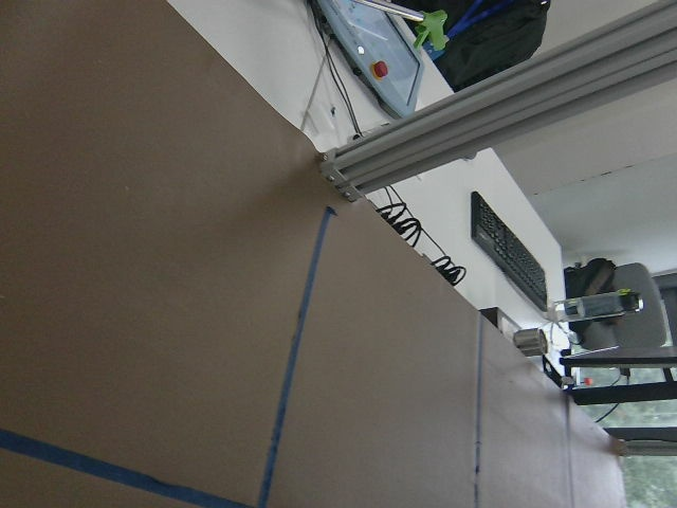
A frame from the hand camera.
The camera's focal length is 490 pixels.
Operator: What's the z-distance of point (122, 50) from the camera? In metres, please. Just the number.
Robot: 0.428
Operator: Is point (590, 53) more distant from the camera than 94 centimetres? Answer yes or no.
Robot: No.
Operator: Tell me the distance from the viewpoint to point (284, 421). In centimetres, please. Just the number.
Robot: 47.4
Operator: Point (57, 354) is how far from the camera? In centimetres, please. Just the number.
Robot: 33.6
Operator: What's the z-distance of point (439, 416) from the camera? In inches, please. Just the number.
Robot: 27.2
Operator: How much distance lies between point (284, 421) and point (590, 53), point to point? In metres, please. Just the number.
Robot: 0.429
